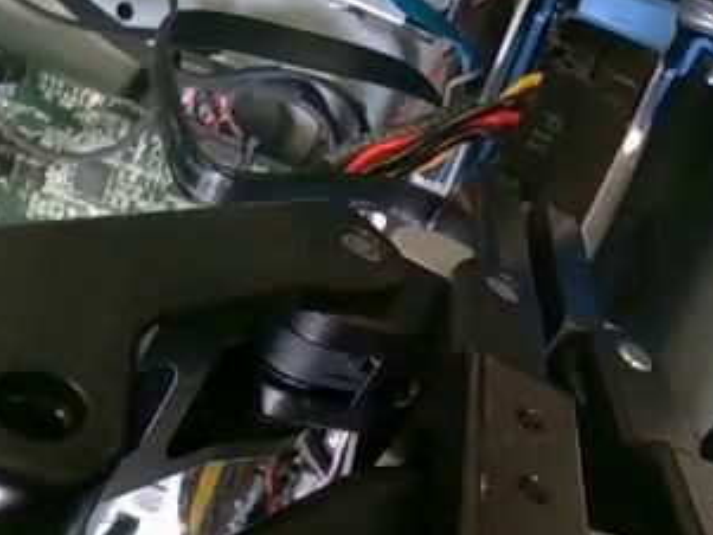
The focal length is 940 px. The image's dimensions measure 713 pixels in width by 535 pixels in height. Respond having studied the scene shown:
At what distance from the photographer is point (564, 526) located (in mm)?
81

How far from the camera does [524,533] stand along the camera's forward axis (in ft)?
0.255

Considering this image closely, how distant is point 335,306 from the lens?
0.108m

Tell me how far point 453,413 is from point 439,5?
137mm

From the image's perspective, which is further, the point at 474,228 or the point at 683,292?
the point at 683,292

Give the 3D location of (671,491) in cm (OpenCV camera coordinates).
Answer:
(3.2, 2.3, 9.2)

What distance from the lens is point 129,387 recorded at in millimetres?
81

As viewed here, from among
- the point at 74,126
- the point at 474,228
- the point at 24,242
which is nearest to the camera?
the point at 24,242

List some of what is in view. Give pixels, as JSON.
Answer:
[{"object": "wire connector", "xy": [515, 112]}]

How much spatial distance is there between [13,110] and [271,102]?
8.5 cm

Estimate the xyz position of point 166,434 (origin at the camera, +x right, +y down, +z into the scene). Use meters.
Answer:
(-0.020, 0.018, 0.105)

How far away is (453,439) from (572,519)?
0.014m

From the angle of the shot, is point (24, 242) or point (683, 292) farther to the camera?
point (683, 292)

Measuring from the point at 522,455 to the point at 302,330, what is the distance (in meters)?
0.031

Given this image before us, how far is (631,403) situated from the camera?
112 mm

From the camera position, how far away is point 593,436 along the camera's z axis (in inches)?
4.35

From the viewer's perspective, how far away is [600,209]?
17.1cm

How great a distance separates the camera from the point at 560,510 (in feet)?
0.271
